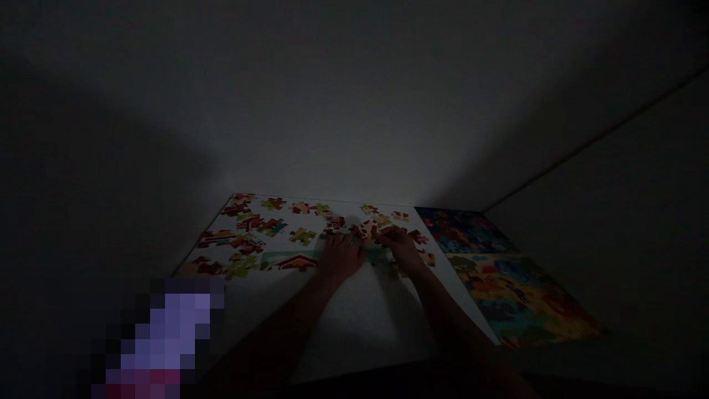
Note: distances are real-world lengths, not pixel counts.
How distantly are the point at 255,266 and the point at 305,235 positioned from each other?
127 mm

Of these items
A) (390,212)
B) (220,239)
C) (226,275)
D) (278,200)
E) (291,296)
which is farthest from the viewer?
(390,212)

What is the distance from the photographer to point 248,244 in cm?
36.7

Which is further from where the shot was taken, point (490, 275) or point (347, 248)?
point (490, 275)

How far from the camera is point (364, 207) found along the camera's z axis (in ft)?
1.867

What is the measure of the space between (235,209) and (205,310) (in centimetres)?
26.9

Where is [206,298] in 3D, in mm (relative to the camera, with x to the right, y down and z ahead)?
(-241, 218, 287)

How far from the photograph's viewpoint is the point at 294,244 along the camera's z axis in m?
0.392

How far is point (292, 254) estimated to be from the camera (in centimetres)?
37.3

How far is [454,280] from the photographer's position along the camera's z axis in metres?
0.409

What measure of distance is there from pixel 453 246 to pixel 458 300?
0.189m

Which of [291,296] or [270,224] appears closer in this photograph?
[291,296]

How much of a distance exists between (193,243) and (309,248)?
0.228m

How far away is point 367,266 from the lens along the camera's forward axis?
1.250 feet

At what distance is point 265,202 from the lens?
48.7cm

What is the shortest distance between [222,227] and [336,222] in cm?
26.8

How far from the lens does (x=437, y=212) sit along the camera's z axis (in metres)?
0.646

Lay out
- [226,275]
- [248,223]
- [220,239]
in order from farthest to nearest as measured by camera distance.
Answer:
[248,223] → [220,239] → [226,275]

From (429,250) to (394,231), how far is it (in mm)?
168

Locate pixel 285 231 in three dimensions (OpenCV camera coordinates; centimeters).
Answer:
(-15.9, 10.0, 41.7)

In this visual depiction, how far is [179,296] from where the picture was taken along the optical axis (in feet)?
0.929

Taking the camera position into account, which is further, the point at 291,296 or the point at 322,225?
the point at 322,225

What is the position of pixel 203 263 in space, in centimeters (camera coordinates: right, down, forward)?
(-27.5, 15.7, 32.1)
